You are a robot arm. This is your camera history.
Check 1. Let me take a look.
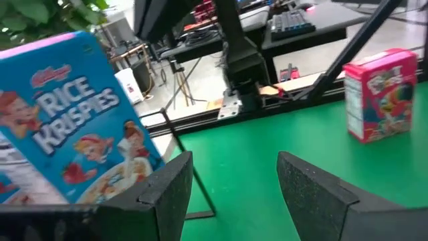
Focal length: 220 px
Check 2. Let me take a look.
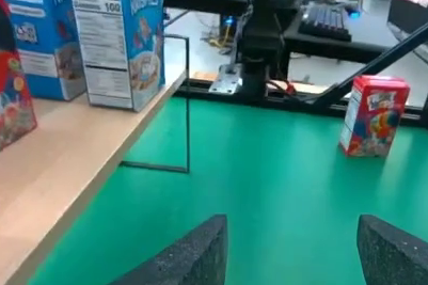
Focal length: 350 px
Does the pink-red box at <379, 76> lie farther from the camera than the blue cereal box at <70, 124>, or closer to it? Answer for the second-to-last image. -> farther
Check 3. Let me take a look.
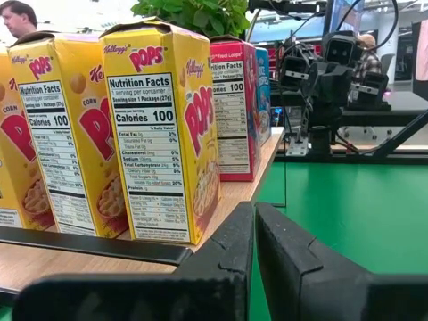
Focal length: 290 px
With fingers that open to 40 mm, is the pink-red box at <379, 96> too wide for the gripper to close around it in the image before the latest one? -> yep
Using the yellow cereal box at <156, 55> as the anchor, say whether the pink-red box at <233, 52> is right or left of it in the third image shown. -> right
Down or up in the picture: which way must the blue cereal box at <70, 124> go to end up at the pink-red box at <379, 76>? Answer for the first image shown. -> up
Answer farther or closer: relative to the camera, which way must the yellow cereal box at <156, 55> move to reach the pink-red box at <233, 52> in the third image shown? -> farther
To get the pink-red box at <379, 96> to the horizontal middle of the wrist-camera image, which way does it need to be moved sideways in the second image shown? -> left
